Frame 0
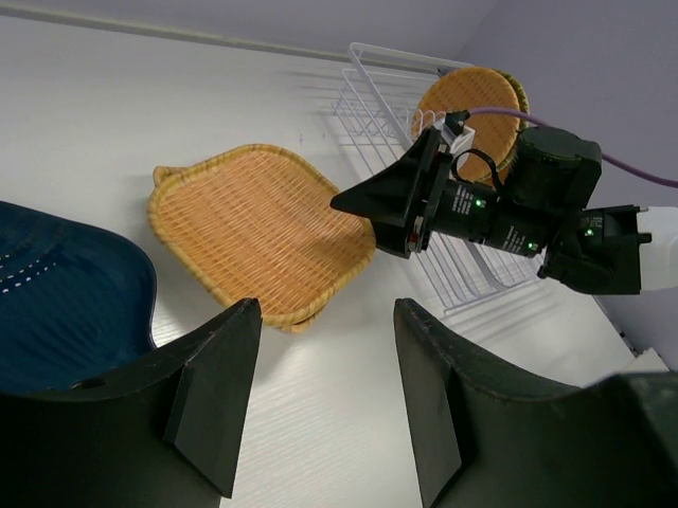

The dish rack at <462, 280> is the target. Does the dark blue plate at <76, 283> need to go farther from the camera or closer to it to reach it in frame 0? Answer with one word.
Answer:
farther
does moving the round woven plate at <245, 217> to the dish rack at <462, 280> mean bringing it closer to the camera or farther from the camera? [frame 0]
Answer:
farther
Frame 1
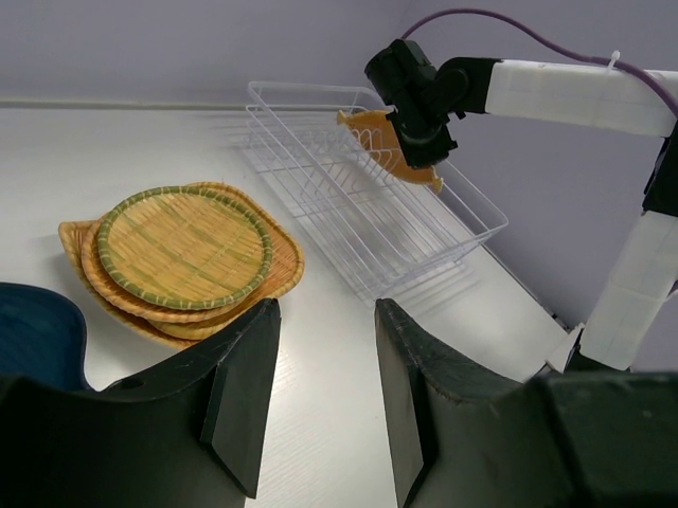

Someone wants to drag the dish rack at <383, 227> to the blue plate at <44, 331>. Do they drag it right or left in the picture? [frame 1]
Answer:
left
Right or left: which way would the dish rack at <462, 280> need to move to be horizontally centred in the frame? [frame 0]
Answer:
left
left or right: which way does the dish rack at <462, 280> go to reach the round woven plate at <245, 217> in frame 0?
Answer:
left
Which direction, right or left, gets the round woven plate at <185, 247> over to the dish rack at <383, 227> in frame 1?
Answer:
right
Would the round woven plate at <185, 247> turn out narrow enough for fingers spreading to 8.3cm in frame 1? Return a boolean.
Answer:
false
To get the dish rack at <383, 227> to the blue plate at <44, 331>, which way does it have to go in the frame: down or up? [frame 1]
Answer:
down
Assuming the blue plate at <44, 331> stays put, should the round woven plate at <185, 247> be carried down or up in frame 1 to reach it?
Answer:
down
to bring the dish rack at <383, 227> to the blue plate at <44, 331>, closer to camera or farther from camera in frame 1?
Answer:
closer
